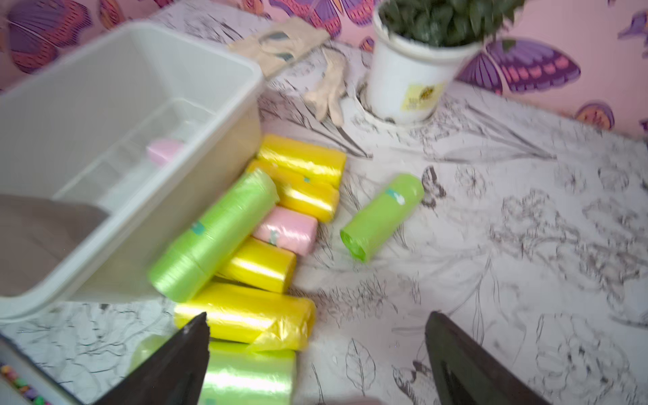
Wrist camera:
Is a small leftward camera yaw a good way to centre the potted plant? Answer: no
Where, left or right, would the off-white rectangular plastic storage box at [147, 85] be in a left-right mirrored copy of the picture? Answer: right
If this photo were flipped vertically, which side would the potted plant be on, left or right? Answer: right
